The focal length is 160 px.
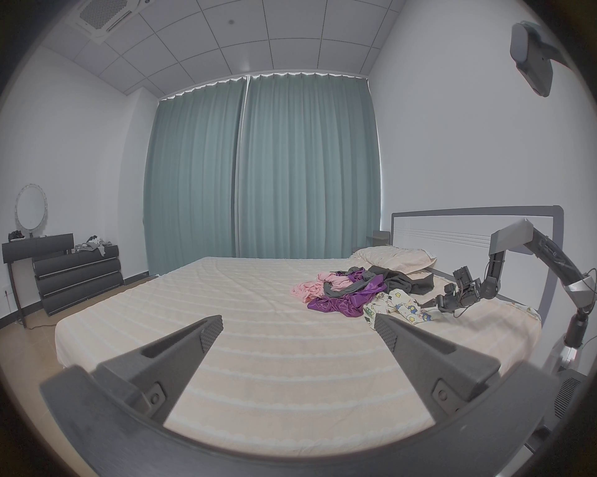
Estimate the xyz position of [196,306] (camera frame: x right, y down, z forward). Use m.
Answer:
(-0.437, 0.295, 0.595)

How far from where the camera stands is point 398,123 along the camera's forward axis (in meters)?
1.251

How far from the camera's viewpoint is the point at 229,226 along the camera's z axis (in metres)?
1.858

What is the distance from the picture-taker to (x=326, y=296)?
682mm

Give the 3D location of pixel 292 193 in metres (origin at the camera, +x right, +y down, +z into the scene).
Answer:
(-0.066, -0.511, 1.821)

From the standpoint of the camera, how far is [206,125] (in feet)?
5.621

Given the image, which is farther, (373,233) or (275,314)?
(373,233)

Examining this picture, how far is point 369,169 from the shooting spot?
1.799 m

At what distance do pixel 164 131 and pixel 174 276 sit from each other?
234.1 centimetres

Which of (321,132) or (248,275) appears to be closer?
(248,275)

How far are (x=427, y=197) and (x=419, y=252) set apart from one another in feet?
1.438

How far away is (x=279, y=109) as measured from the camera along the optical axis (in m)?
1.704

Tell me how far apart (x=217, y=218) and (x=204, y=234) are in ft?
0.937

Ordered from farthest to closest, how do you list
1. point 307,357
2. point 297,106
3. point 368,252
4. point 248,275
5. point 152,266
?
1. point 152,266
2. point 297,106
3. point 368,252
4. point 248,275
5. point 307,357

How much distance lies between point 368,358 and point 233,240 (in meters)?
1.831

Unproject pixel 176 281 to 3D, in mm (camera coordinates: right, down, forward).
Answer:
(-774, 274, 857)

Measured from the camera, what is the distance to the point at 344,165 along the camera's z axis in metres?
1.795

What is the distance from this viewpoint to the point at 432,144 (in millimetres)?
893

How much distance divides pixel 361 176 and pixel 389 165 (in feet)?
1.205

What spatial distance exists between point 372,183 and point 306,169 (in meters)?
0.838

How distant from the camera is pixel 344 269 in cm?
117.5

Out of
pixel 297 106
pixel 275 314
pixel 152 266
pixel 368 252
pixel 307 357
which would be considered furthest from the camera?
pixel 152 266
